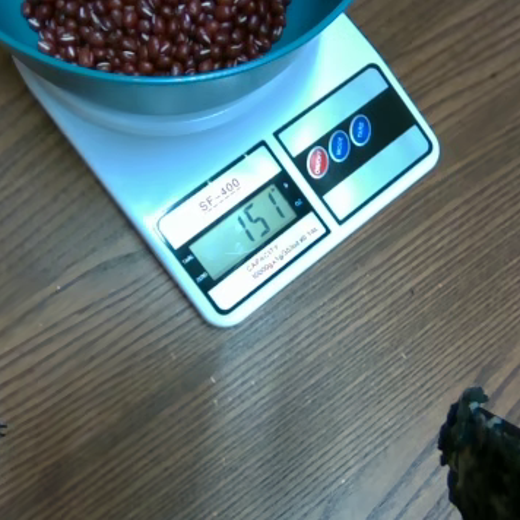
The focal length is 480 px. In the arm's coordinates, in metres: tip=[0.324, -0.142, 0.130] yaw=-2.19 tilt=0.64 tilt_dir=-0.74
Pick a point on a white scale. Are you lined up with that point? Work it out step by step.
White scale: pixel (246, 183)
Where the gripper would land if it went straight down: (200, 377)
Gap right in the image ~ 0.019 m
Gap up in the image ~ 0.092 m
Image right, in the arm's axes = (cos(yaw), sin(yaw)) = (cos(-2.19), sin(-2.19)) = (-0.580, -0.814)
Image up, in the arm's axes = (-sin(yaw), cos(yaw)) = (0.814, -0.580)
Move = gap right * image right + gap up * image up = 0.019 * (-0.580, -0.814) + 0.092 * (0.814, -0.580) = (0.064, -0.069) m
New position = tip + move = (0.324, -0.142) + (0.064, -0.069) = (0.388, -0.211) m
Distance to move = sqrt(0.064**2 + (-0.069)**2) = 0.094 m
Lined up (within 0.02 m)? 0.094 >= 0.02, so no
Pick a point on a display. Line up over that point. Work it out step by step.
Display: pixel (265, 213)
Where the gripper would land if it went straight down: (200, 377)
Gap right in the image ~ 0.029 m
Gap up in the image ~ 0.078 m
Image right, in the arm's axes = (cos(yaw), sin(yaw)) = (cos(-2.19), sin(-2.19)) = (-0.580, -0.814)
Image up, in the arm's axes = (-sin(yaw), cos(yaw)) = (0.814, -0.580)
Move = gap right * image right + gap up * image up = 0.029 * (-0.580, -0.814) + 0.078 * (0.814, -0.580) = (0.047, -0.069) m
New position = tip + move = (0.324, -0.142) + (0.047, -0.069) = (0.371, -0.211) m
Distance to move = sqrt(0.047**2 + (-0.069)**2) = 0.083 m
Lined up to begin with (within 0.02 m)? 0.083 >= 0.02, so no
